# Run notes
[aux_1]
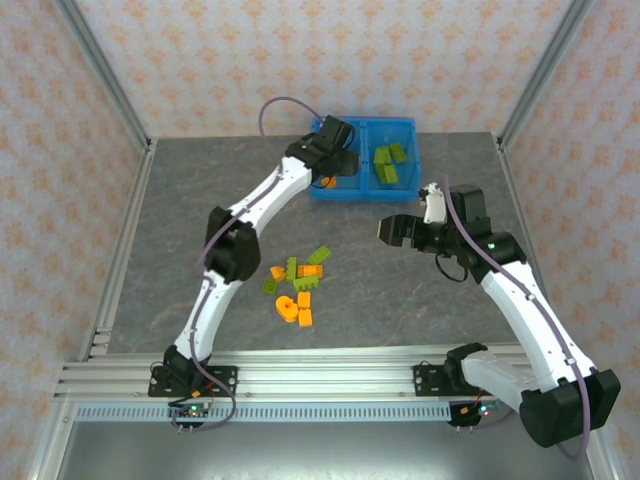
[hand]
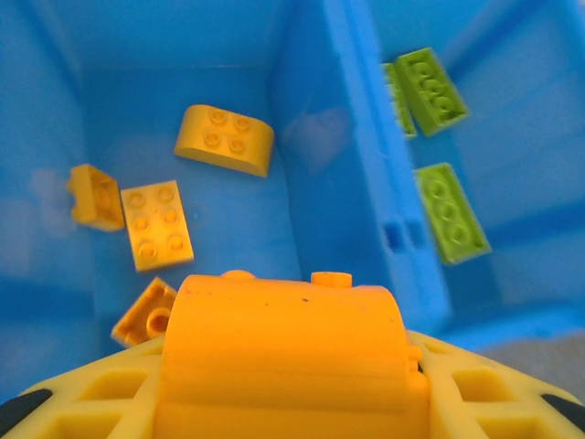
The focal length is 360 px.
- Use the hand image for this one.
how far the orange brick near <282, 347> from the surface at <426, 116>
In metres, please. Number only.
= 0.263
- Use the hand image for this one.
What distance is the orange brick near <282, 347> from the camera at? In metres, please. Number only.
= 0.062
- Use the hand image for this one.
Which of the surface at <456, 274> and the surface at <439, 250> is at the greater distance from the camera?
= surface at <456, 274>
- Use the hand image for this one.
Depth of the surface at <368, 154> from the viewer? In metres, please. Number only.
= 0.146
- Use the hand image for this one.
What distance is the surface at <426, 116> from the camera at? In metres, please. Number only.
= 0.278
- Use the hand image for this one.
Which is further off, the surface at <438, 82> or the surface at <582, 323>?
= surface at <438, 82>
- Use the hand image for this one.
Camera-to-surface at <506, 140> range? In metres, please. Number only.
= 0.253
